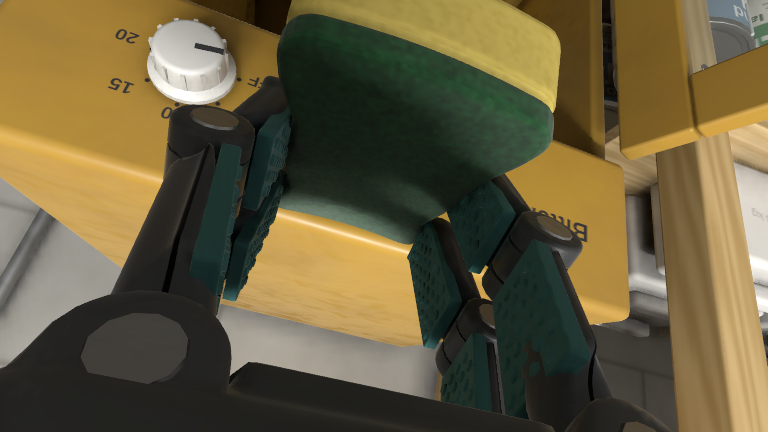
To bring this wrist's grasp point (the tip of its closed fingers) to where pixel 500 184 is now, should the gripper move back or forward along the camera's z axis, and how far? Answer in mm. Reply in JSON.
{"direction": "back", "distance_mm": 19}

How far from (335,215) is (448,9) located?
0.300 ft

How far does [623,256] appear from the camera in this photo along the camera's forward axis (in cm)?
27.6

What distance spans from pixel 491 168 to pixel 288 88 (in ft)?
0.17

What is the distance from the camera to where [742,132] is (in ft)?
1.29

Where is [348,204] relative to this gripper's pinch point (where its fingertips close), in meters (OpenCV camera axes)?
(-0.006, -0.001, 0.019)

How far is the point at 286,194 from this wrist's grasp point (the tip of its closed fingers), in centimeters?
3.1

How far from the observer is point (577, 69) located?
0.39 metres

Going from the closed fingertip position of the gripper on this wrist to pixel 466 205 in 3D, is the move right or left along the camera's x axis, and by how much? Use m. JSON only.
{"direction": "right", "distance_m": 0.031}

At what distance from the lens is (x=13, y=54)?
0.664ft

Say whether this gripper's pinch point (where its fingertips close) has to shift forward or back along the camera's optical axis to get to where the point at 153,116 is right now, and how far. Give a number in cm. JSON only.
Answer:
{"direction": "forward", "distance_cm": 8.4}

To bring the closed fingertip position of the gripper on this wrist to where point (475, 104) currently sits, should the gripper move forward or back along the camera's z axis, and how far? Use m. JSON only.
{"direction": "back", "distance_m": 0.044}

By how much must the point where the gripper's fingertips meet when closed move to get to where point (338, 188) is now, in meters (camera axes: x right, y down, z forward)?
(-0.009, -0.006, 0.007)

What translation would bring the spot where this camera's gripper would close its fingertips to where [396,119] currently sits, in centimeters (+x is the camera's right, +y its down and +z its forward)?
(0.9, -1.9, -3.4)

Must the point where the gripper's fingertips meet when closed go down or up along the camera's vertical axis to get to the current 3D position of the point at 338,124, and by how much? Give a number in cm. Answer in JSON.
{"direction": "up", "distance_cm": 1.9}

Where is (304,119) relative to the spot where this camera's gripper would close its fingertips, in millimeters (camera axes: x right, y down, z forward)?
(-13, -20, -30)

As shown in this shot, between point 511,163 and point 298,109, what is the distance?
53 mm

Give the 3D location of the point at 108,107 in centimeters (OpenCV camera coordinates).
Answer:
(-14.0, -5.5, 20.7)

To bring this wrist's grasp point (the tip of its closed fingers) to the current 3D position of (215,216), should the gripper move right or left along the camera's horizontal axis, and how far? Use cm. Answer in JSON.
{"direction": "left", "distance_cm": 1.7}

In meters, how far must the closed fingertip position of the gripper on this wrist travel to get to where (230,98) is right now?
0.14
